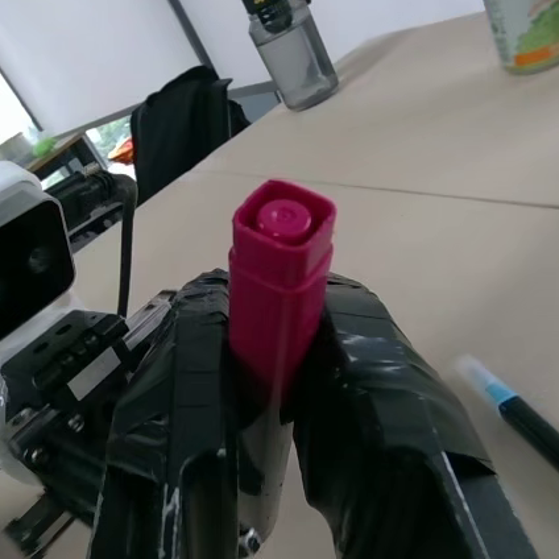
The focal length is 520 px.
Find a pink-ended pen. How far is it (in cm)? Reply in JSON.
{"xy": [278, 272], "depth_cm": 6.0}
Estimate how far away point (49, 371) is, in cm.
16.4
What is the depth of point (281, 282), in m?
0.06
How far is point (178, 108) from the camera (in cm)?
99.5
